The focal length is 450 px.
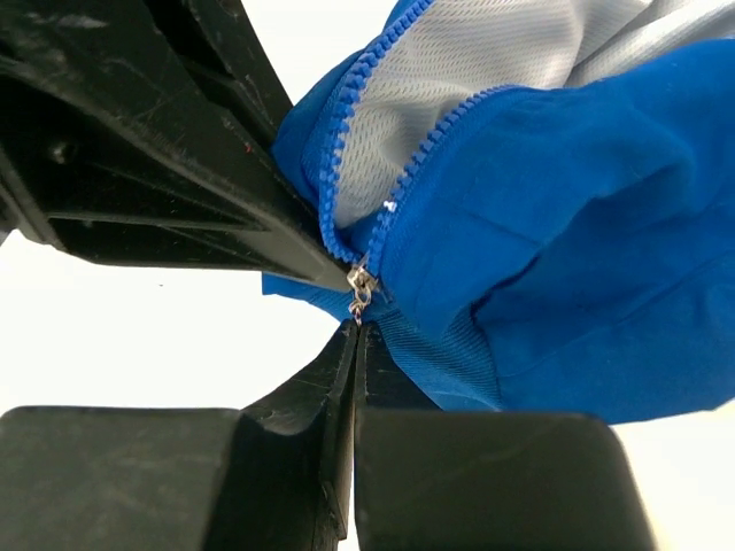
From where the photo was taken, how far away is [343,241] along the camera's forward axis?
0.12 m

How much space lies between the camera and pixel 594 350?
0.17 m

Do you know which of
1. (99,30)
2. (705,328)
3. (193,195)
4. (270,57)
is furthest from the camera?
(270,57)

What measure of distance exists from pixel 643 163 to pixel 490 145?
4.1 centimetres

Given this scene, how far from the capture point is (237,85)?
95mm

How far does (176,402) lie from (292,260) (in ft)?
1.16

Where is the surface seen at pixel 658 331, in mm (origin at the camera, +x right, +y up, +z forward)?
(106, -22, 169)

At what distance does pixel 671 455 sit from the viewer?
25.1cm

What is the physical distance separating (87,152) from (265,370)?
0.29 meters

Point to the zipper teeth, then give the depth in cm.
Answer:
(334, 141), 9.8 cm

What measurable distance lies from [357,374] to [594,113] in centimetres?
8.6

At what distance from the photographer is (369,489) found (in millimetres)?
30

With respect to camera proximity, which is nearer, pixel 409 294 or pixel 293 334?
pixel 409 294

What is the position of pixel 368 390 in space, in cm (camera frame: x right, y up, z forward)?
(-0.2, -2.3, 8.6)

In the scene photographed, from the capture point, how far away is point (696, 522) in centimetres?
24.9

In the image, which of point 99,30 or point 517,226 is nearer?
point 99,30

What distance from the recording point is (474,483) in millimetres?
30

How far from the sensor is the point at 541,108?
0.377 ft
